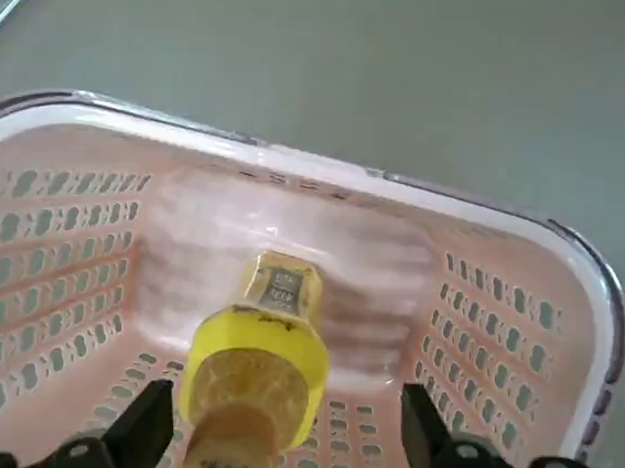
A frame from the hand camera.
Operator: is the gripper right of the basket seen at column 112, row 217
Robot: Yep
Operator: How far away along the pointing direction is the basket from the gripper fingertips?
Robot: 13.7cm
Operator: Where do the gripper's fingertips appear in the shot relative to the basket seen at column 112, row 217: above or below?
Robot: Below
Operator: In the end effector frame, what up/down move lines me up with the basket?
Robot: 5.8cm up
